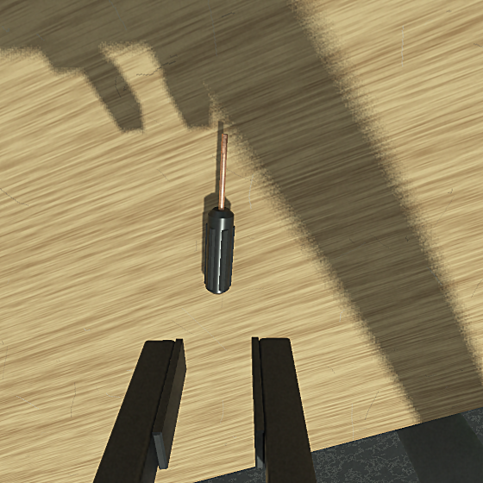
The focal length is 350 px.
| left-right and up-down from the gripper's centerline to pixel 238,116 | right 0.006 meters; up 0.066 meters |
| forward gap from fingertips along the gripper's axis to the screwdriver @ 219,237 | 0.093 meters |
| end-effector offset to pixel 19,99 | left 0.109 meters; up 0.074 meters; forward 0.107 meters |
| pixel 121,249 sideways correction | left 0.068 meters |
| pixel 238,116 along-axis distance ahead of gripper | 0.110 meters |
| forward gap from fingertips along the gripper's axis to pixel 121,249 | 0.108 meters |
